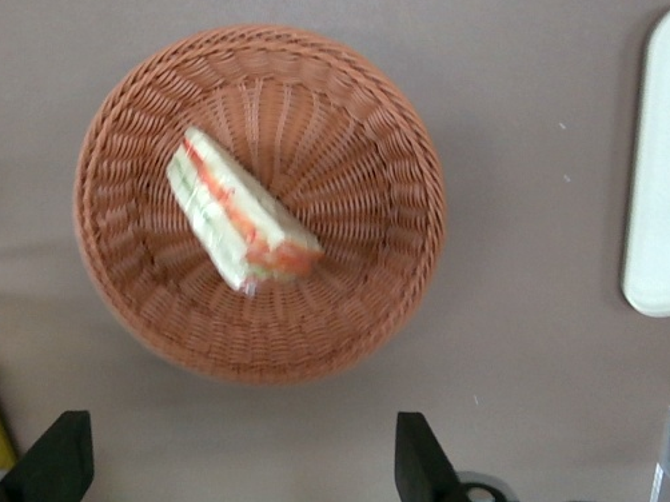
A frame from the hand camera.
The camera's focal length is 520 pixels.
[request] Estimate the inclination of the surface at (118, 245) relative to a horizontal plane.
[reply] 58°
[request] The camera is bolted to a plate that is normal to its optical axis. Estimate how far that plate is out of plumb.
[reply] 69°
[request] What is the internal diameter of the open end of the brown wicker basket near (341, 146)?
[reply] 27 cm
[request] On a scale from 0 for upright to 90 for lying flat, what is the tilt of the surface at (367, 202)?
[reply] 84°
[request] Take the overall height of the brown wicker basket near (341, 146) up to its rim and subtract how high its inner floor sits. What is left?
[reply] 5 cm
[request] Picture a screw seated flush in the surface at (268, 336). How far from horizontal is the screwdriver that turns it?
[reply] 33°
